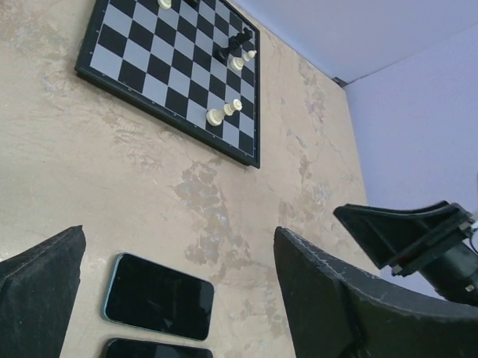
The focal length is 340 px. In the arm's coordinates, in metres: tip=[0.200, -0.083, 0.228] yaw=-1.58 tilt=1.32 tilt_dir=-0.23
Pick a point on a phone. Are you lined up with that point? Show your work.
Phone: at (158, 301)
Going straight down, the gripper lands at: (31, 276)
Error right in the picture ≈ 0.136 m
Error up in the picture ≈ -0.017 m
Picture right, in the arm's axes = (cos(yaw), sin(yaw)) = (cos(-1.58), sin(-1.58)) = (-0.009, -1.000)
Picture up, in the arm's axes = (-sin(yaw), cos(yaw)) = (1.000, -0.009)
Move = error right × picture right + error up × picture up = 0.136 × (-0.009, -1.000) + (-0.017) × (1.000, -0.009) = (-0.018, -0.136) m
Target = tip + move = (0.200, -0.083) + (-0.018, -0.136) = (0.182, -0.219) m
Length of the move = √((-0.018)² + (-0.136)²) = 0.137 m
Lined up (within 0.02 m)? 0.137 ≥ 0.02, so no
